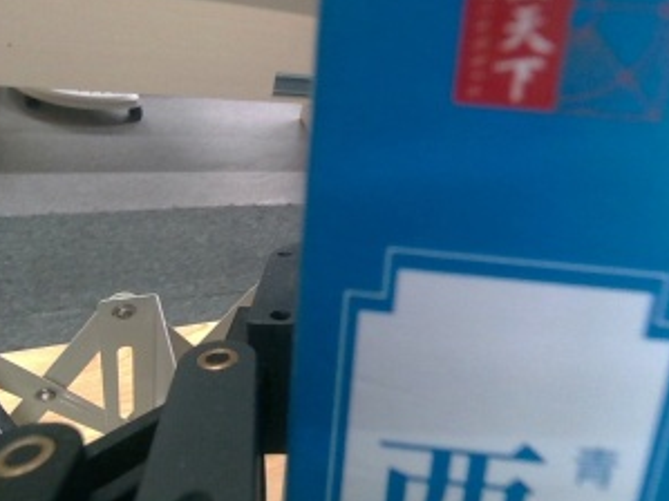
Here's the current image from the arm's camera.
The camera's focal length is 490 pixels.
<question>How far apart, point to point, are the point at 79,345 and the point at 63,166 (feet)? Digits only.</question>
<answer>5.0</answer>
<question>How far apart, point to point, are the point at 52,215 and the point at 186,57 (feet)? Digits only.</question>
<answer>1.9</answer>
<question>How far apart, point to point, are the point at 12,117 and the point at 77,318 (feet)? Digits only.</question>
<answer>3.1</answer>
<question>Would the point at 12,117 be farther from the viewpoint than the point at 186,57? Reply YES or NO.</question>
<answer>YES</answer>
<question>Distance of the point at 77,318 from the lens (feet)? Digits only.</question>
<answer>3.7</answer>
<question>Which is closer to the camera if you compare the point at 79,345 and the point at 63,166?</question>
<answer>point at 79,345</answer>
